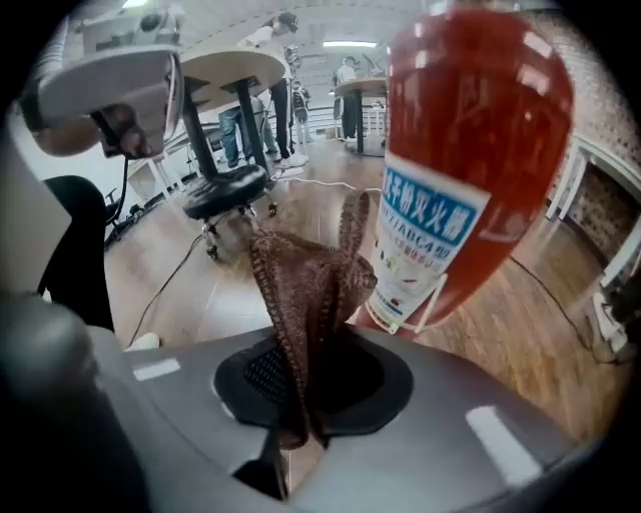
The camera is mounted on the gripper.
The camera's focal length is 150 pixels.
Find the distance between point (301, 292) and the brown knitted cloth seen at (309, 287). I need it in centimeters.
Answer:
0.5
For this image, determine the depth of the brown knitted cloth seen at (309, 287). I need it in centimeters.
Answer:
7.4
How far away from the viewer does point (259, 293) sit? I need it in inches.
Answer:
14.5
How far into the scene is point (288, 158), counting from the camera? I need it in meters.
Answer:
1.193
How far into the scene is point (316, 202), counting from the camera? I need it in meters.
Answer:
0.671
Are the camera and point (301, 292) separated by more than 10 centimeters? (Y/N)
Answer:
N.
